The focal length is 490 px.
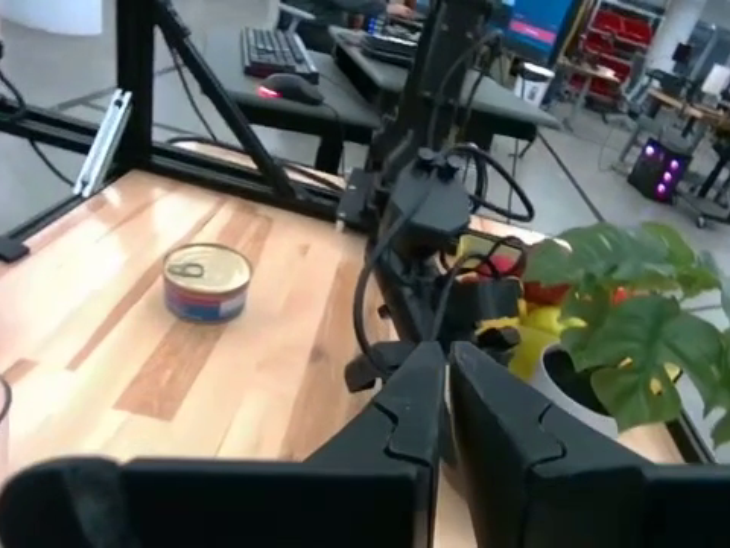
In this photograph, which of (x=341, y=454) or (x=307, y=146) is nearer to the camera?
(x=341, y=454)

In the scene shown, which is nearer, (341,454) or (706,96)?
(341,454)

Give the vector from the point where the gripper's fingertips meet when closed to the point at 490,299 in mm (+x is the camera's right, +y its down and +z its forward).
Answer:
(80, 1, 271)

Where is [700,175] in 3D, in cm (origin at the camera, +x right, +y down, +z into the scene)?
(321.7, -94.1, 450.4)

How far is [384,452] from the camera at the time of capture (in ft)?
0.198

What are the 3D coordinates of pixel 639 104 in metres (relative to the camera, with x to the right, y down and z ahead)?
(2.976, -1.838, 5.142)

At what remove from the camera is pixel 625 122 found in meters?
5.271

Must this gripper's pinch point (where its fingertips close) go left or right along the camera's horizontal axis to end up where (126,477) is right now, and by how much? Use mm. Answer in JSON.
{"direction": "left", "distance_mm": 35}

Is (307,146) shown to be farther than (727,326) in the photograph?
Yes

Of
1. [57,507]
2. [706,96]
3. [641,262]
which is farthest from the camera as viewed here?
[706,96]

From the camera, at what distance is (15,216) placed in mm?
1960

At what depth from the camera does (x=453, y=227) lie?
14.38 inches

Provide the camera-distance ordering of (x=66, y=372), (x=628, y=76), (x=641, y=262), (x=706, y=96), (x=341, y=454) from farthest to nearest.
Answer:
(x=628, y=76) → (x=706, y=96) → (x=66, y=372) → (x=641, y=262) → (x=341, y=454)

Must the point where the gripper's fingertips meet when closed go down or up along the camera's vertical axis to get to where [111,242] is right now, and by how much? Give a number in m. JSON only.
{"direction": "up", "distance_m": 0.054}

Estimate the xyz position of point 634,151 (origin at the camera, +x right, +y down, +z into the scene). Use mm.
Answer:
(2882, -1306, 5070)

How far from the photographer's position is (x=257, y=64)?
3.412ft

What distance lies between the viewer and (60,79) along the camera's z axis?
3084 mm

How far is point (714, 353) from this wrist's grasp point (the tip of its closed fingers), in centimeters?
30.1

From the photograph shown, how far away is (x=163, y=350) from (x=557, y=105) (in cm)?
585.1

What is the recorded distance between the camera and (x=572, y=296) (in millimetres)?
369

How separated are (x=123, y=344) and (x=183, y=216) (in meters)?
0.245

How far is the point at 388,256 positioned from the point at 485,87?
1.022m

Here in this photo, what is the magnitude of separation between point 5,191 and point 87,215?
188.6 cm

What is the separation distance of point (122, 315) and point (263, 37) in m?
1.000

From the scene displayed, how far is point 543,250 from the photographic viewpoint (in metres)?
0.413

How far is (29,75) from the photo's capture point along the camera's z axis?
9.943 ft

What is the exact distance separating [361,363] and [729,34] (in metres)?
6.059
